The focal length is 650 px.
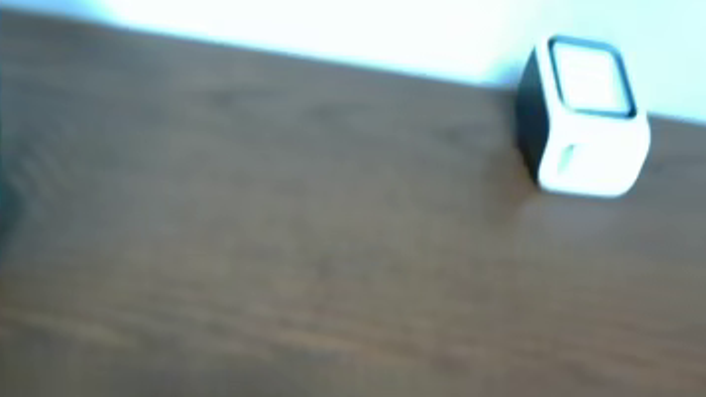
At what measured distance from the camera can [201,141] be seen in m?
0.494

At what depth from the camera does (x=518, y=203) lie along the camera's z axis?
1.656ft

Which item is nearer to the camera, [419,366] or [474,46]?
[419,366]

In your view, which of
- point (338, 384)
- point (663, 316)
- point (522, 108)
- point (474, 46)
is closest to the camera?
point (338, 384)

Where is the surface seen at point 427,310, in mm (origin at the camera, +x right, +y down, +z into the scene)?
(47, 70, 401)

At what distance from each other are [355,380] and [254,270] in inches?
3.80

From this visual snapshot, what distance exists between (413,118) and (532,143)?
0.349ft

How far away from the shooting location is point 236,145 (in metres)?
0.498

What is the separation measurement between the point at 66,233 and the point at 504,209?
30.7cm

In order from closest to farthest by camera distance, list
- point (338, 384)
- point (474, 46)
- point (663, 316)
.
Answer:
point (338, 384)
point (663, 316)
point (474, 46)

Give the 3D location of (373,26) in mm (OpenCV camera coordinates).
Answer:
(20, -160, 609)

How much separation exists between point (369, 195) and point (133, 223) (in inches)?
6.50

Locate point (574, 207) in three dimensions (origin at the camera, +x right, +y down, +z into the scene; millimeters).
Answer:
(180, 7, 513)

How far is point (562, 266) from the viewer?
455mm

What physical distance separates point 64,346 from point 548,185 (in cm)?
37.0

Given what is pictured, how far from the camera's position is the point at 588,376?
383mm

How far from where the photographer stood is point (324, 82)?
23.32 inches

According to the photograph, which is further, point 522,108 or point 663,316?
point 522,108

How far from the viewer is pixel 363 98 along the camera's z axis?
1.913ft

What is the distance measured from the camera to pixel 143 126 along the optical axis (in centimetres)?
49.7

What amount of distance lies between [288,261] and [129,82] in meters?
0.231

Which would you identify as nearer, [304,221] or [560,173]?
[304,221]

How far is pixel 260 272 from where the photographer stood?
1.322ft
